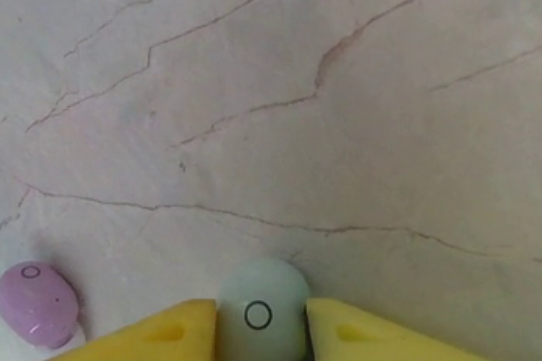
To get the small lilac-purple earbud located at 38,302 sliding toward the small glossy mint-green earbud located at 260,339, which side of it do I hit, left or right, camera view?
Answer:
left
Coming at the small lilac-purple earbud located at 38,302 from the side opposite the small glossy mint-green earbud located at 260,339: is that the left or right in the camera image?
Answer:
left
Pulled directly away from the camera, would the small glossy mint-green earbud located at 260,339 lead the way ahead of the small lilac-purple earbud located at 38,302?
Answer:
no
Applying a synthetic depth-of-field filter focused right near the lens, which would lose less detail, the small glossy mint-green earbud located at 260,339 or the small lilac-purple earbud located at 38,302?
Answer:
the small glossy mint-green earbud
